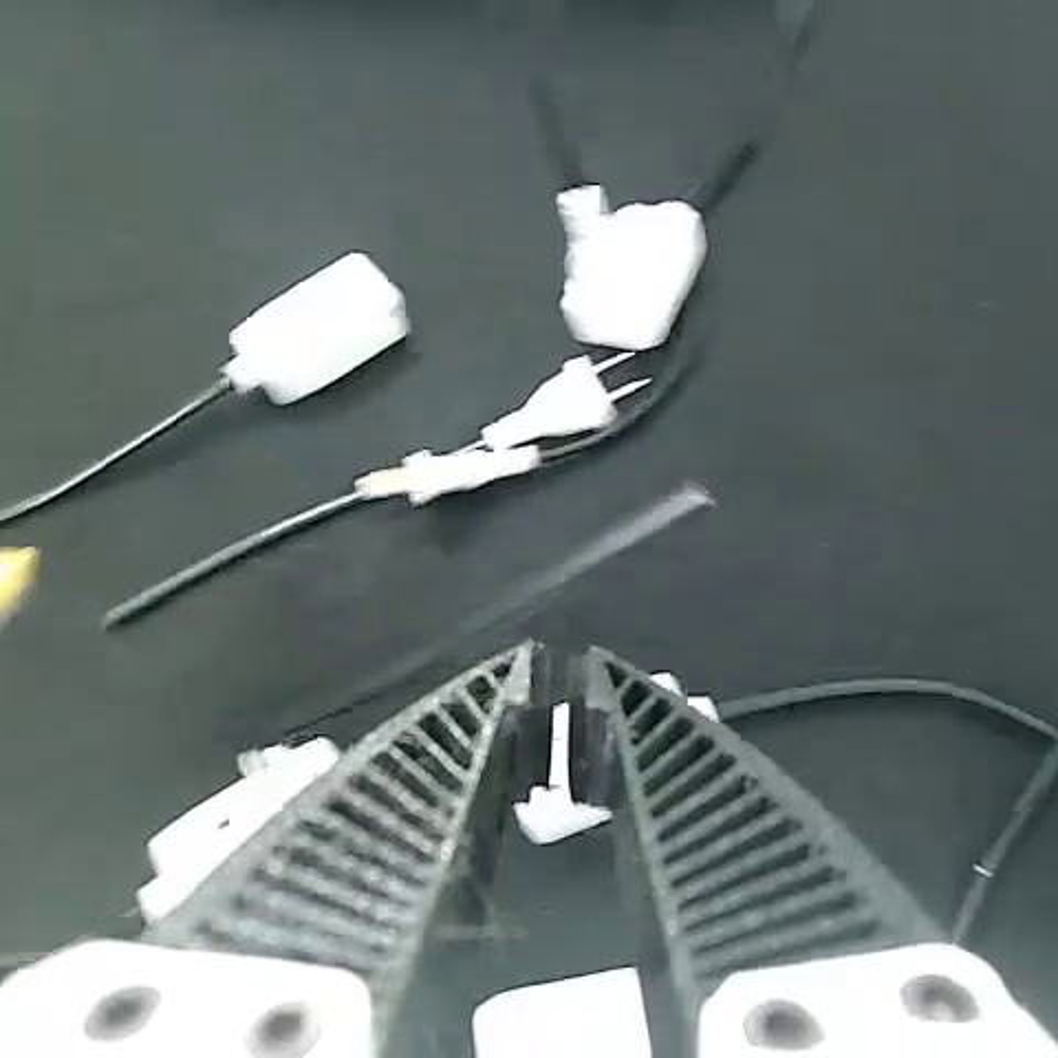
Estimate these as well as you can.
How wide is the white plug near [333, 320] where the fingers would close on it? I need it in mm. Format: JSON
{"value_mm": 31}
Find the depth of the white plug near [333, 320]. I need it in mm. Format: JSON
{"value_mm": 327}
How long would the white plug near [333, 320] be if I held it up to a ruler? I need it in mm. Format: JSON
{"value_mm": 61}
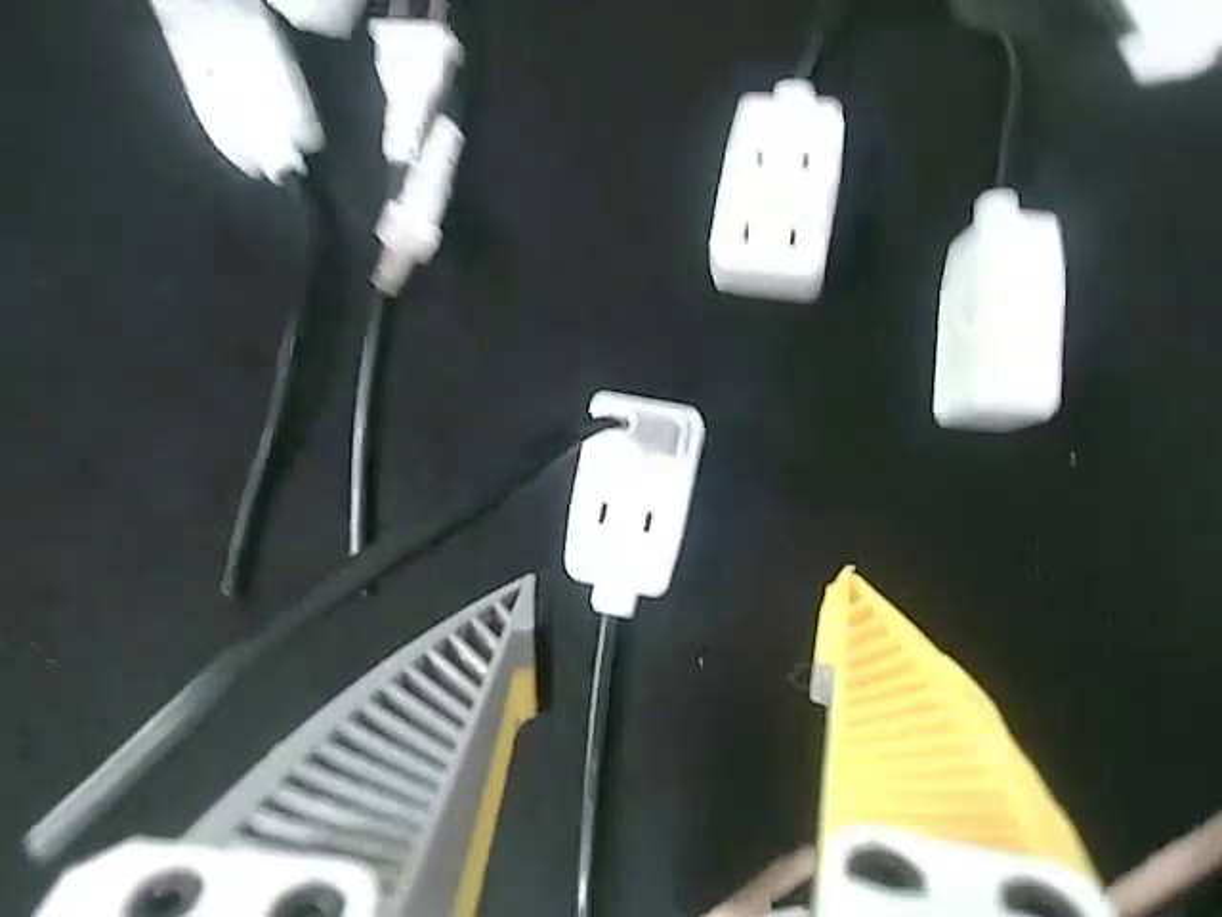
Find the depth of the white plug near [774, 211]. I need it in mm. Format: JSON
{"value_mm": 211}
